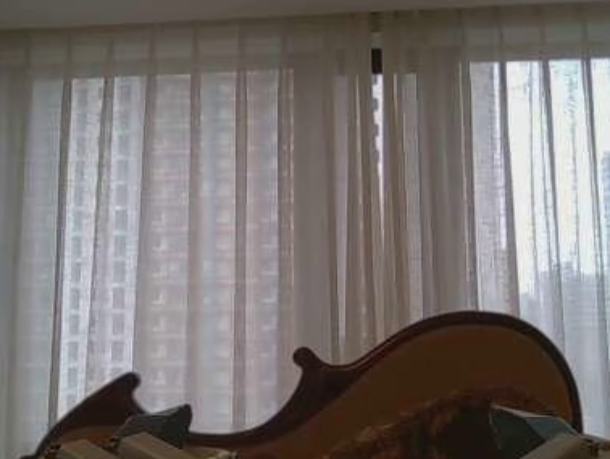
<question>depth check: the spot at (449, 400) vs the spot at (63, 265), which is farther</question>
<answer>the spot at (63, 265)</answer>
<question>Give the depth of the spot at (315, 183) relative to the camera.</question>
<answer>~2.67 m</answer>
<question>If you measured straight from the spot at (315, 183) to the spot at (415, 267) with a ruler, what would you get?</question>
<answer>~0.54 m</answer>
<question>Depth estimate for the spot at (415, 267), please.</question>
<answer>~2.59 m</answer>
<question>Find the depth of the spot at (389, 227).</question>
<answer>~2.61 m</answer>
